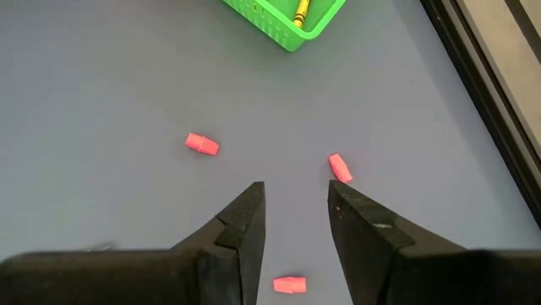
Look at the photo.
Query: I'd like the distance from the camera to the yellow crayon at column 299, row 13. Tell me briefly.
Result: 228mm from the camera.
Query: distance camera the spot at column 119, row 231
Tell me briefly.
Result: About 205mm.
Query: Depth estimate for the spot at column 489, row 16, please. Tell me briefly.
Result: 244mm or so.
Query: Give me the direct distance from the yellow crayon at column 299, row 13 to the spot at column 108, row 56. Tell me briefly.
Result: Just about 159mm.
